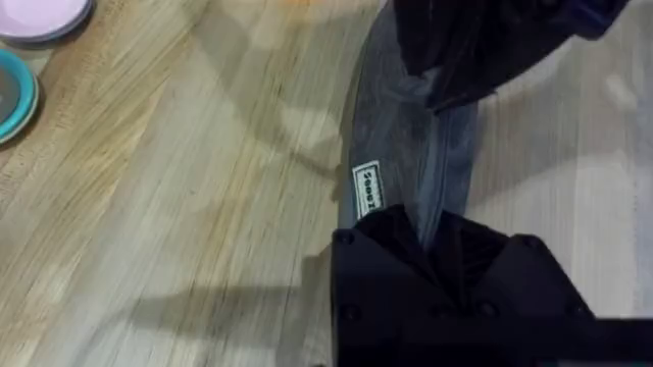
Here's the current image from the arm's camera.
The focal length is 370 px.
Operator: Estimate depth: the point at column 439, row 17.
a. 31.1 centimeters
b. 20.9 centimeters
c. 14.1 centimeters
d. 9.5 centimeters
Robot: c.
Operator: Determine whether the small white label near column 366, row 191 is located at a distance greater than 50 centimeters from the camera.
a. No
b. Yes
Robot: a.
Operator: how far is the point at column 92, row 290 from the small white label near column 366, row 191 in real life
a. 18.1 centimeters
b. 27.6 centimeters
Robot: a.
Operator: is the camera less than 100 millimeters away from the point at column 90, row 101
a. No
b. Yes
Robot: a.
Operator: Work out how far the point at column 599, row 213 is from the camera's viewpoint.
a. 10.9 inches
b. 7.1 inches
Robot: a.
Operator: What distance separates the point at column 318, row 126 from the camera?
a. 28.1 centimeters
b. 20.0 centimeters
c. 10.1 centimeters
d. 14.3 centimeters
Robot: a.
